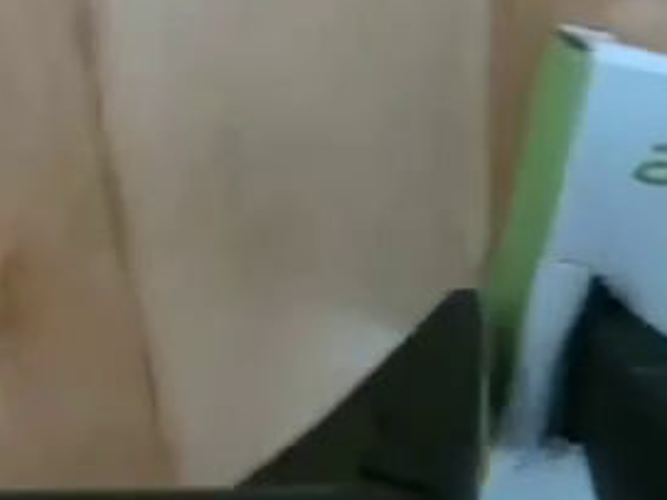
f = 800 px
Given 3 in, is the point at (552, 373) nearer the camera than that?
Options: Yes | No
No

Given 2.5 in, is the point at (523, 390) nearer the camera than that?
Options: Yes | No
No

Given 7.9 in, is the point at (564, 429) nearer the camera than that?
Options: Yes | No
Yes

Given 2 in, is the point at (614, 380) nearer the camera than that?
Options: No | Yes
No

Given 10 in, is the point at (520, 469) nearer the camera than that?
Options: No | Yes
Yes

Given 2 in, is the point at (355, 432) nearer the camera than that?
Options: Yes | No
No

